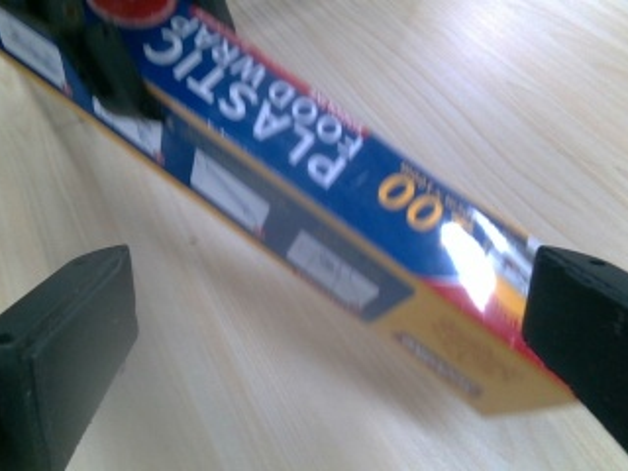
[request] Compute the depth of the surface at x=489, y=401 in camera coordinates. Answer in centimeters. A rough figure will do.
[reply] 18 centimeters
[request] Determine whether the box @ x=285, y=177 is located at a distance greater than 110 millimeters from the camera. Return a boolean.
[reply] True
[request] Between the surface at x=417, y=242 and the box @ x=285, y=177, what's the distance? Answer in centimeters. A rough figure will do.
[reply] 5 centimeters
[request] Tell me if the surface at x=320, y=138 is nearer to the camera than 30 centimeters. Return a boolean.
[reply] True
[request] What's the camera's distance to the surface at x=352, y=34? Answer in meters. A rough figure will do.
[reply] 0.37 meters
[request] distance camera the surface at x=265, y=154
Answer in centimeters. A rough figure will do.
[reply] 15 centimeters
